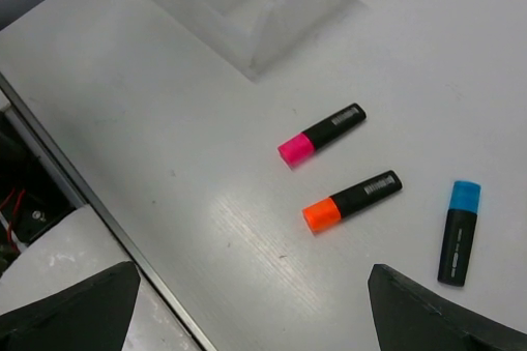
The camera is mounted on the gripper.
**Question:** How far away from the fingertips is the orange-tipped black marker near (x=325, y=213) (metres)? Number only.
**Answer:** 0.27

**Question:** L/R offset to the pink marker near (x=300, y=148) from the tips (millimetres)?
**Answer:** right by 41

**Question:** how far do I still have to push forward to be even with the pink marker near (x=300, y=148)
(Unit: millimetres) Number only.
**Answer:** 264

